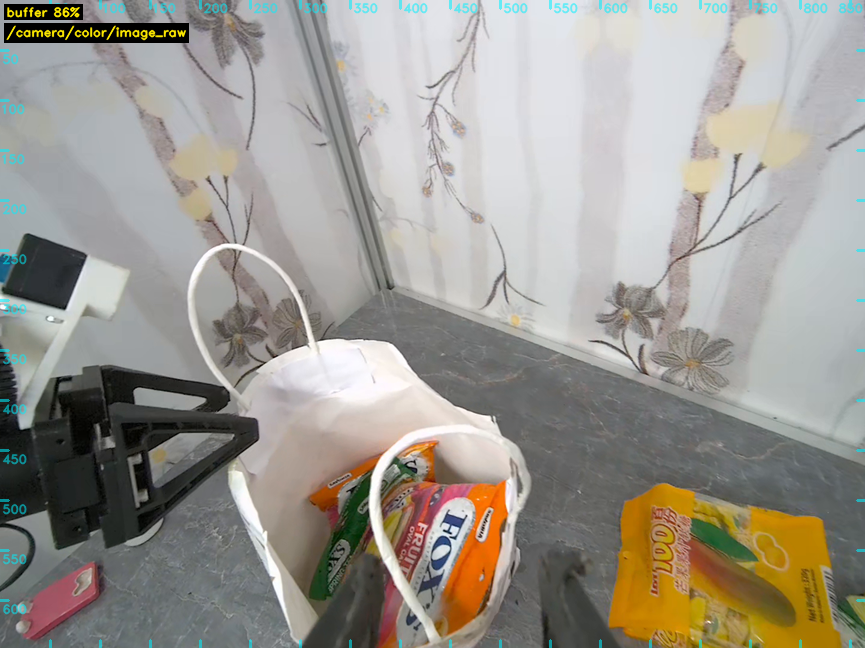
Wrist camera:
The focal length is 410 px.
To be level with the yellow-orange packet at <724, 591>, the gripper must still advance 6.2in.
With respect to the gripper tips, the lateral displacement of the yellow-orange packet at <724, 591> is 9.1in right.
